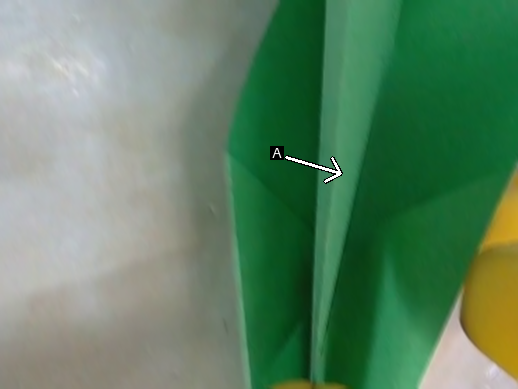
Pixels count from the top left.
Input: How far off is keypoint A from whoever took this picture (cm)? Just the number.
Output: 9.2
